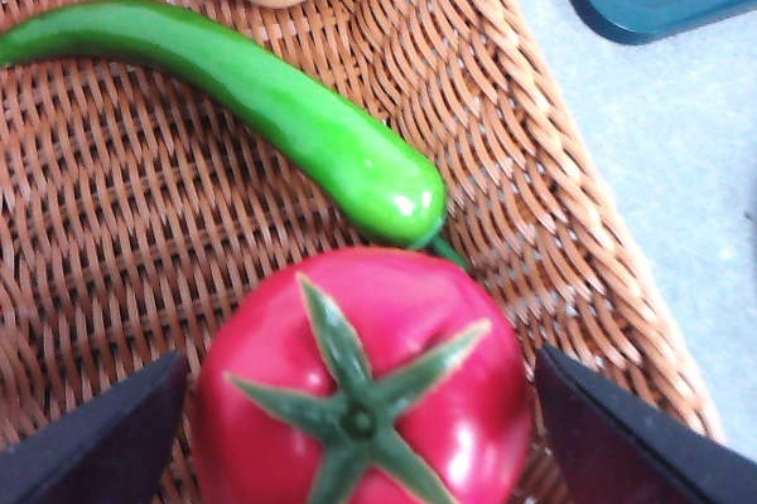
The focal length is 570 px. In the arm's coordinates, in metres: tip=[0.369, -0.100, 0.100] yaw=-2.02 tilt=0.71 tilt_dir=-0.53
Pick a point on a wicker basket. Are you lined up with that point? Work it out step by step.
Wicker basket: pixel (102, 238)
Spot straight below the gripper: (367, 363)
Gap right in the picture ~ -0.082 m
Gap up in the picture ~ 0.046 m
Picture right, in the arm's axes = (cos(yaw), sin(yaw)) = (cos(-2.02), sin(-2.02)) = (-0.434, -0.901)
Picture up, in the arm's axes = (-sin(yaw), cos(yaw)) = (0.901, -0.434)
Move = gap right * picture right + gap up * picture up = -0.082 * (-0.434, -0.901) + 0.046 * (0.901, -0.434) = (0.077, 0.054) m
New position = tip + move = (0.369, -0.100) + (0.077, 0.054) = (0.446, -0.046) m
Length of the move = sqrt(0.077**2 + 0.054**2) = 0.094 m
Lined up (within 0.02 m)? 0.094 >= 0.02, so no
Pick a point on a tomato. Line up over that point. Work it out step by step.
Tomato: pixel (361, 395)
Spot straight below the gripper: (367, 363)
Gap right in the picture ~ -0.002 m
Gap up in the picture ~ -0.007 m
Picture right, in the arm's axes = (cos(yaw), sin(yaw)) = (cos(-2.02), sin(-2.02)) = (-0.434, -0.901)
Picture up, in the arm's axes = (-sin(yaw), cos(yaw)) = (0.901, -0.434)
Move = gap right * picture right + gap up * picture up = -0.002 * (-0.434, -0.901) + (-0.007) * (0.901, -0.434) = (-0.005, 0.005) m
New position = tip + move = (0.369, -0.100) + (-0.005, 0.005) = (0.364, -0.095) m
Length of the move = sqrt((-0.005)**2 + 0.005**2) = 0.007 m
Lined up to begin with (within 0.02 m)? 0.007 < 0.02, so yes
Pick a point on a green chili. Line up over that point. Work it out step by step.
Green chili: pixel (239, 98)
Spot straight below the gripper: (367, 363)
Gap right in the picture ~ -0.037 m
Gap up in the picture ~ 0.083 m
Picture right, in the arm's axes = (cos(yaw), sin(yaw)) = (cos(-2.02), sin(-2.02)) = (-0.434, -0.901)
Picture up, in the arm's axes = (-sin(yaw), cos(yaw)) = (0.901, -0.434)
Move = gap right * picture right + gap up * picture up = -0.037 * (-0.434, -0.901) + 0.083 * (0.901, -0.434) = (0.091, -0.003) m
New position = tip + move = (0.369, -0.100) + (0.091, -0.003) = (0.460, -0.103) m
Length of the move = sqrt(0.091**2 + (-0.003)**2) = 0.091 m
Lined up to begin with (within 0.02 m)? 0.091 >= 0.02, so no
